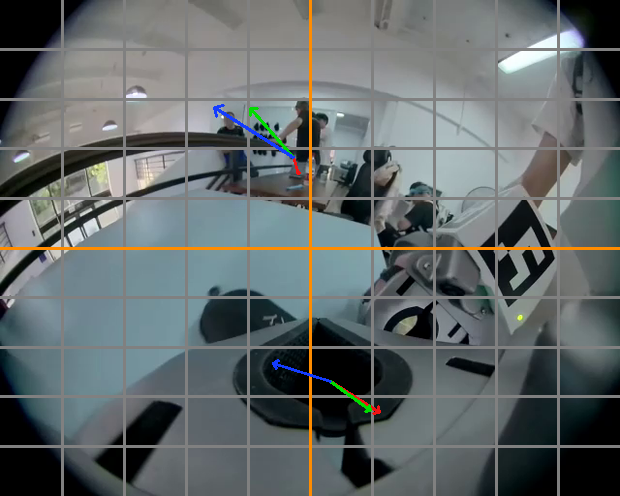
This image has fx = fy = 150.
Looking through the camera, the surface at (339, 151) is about 444.3 cm away.
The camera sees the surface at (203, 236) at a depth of 27.4 cm.
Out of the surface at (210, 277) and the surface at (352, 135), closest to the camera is the surface at (210, 277).
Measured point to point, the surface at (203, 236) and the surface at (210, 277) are 13.1 cm apart.
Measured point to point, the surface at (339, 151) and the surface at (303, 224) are 523.3 cm apart.
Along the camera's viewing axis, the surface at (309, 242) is 32.3 cm out.
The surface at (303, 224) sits 39.4 cm from the camera.
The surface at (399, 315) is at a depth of 9.9 cm.
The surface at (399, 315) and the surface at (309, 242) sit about 24.5 cm from each other.
